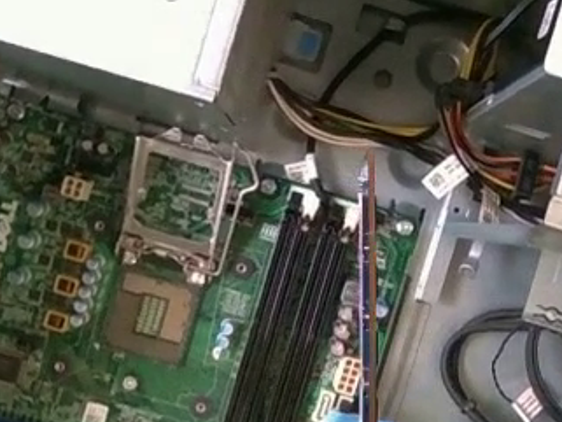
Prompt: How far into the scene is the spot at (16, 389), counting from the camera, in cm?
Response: 35.7 centimetres.

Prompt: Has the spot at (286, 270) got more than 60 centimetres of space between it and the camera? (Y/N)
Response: N

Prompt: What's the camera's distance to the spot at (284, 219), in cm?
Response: 34.5 centimetres.

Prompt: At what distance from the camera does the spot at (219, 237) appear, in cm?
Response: The camera is 35.0 centimetres from the spot at (219, 237).

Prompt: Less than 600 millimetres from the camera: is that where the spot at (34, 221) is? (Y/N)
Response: Y

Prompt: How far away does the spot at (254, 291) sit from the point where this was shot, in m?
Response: The spot at (254, 291) sits about 0.353 metres away.

